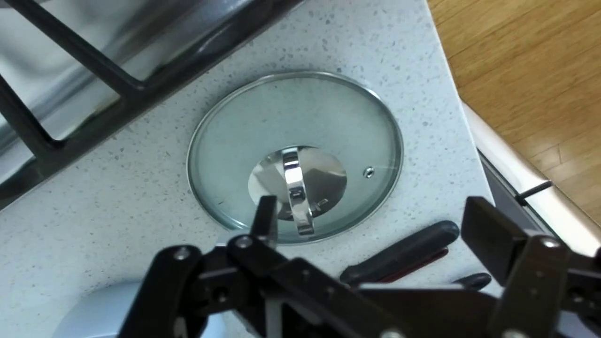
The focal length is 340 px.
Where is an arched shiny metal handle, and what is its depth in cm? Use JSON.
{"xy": [293, 172], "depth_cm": 26.9}
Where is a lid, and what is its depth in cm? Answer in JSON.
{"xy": [297, 141], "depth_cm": 27.1}
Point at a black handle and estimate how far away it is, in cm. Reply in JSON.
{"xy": [418, 247], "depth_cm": 34.9}
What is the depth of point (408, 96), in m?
0.258
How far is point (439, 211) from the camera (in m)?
0.341
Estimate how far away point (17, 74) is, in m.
0.223
